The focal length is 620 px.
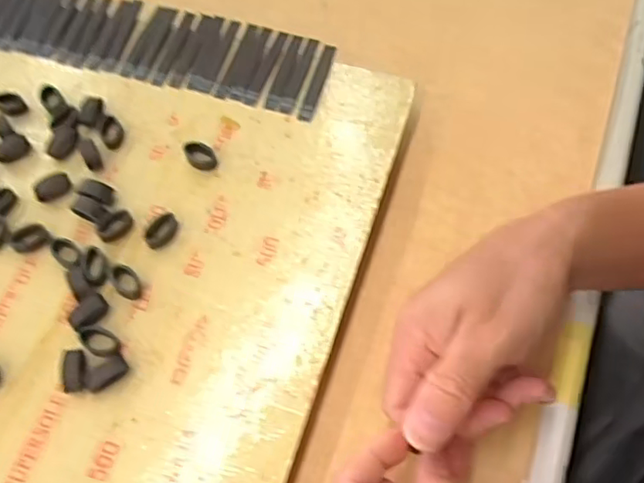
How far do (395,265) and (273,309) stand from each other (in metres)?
0.080

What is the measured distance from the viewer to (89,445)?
30.8 centimetres

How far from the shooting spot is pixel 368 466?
0.869 feet

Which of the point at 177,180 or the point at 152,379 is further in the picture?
the point at 177,180

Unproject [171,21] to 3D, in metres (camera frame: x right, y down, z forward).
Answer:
(-0.103, -0.151, 0.427)

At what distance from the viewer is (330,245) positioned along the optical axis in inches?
13.90

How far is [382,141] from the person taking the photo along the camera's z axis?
383mm

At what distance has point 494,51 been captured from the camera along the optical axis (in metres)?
0.435

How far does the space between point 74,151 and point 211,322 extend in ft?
0.467

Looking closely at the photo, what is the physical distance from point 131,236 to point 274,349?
0.111 m

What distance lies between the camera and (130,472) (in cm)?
30.1

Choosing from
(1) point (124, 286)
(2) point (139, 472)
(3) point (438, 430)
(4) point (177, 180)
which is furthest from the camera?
(4) point (177, 180)

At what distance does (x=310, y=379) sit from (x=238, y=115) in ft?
0.579

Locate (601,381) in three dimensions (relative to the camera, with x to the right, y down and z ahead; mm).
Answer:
(208, 104, 462)

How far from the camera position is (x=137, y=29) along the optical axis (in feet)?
1.403

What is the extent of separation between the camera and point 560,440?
32.1cm

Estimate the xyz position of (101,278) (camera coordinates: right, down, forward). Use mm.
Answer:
(-122, 21, 343)

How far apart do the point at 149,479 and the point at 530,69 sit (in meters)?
0.345

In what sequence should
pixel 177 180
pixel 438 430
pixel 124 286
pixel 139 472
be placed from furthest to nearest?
pixel 177 180, pixel 124 286, pixel 139 472, pixel 438 430

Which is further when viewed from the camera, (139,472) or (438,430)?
(139,472)

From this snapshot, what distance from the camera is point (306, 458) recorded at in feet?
1.051

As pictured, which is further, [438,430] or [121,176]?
[121,176]

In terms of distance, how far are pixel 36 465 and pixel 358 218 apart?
0.690 ft
